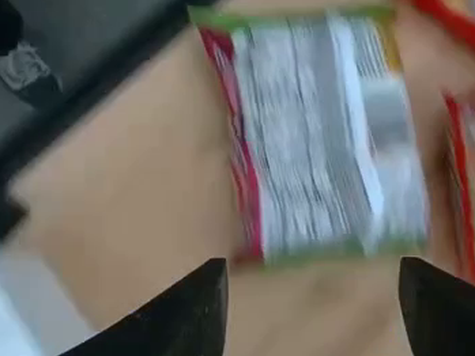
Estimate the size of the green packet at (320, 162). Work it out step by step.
True span ≈ 12.1 cm
Endpoints: (291, 16), (338, 254)
Apparent span = √((338 − 291)² + (254 − 16)²) = 243 px
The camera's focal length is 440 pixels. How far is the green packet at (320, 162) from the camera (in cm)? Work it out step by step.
Distance from the camera = focal length × true span ÷ apparent span = 440 × 12.1 ÷ 243 = 21.9 cm
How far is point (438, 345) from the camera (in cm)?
8.5
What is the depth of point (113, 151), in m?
0.22
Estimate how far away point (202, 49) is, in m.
0.23
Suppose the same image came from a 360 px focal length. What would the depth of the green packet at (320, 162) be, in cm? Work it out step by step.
Distance from the camera = focal length × true span ÷ apparent span = 360 × 12.1 ÷ 243 = 17.9 cm
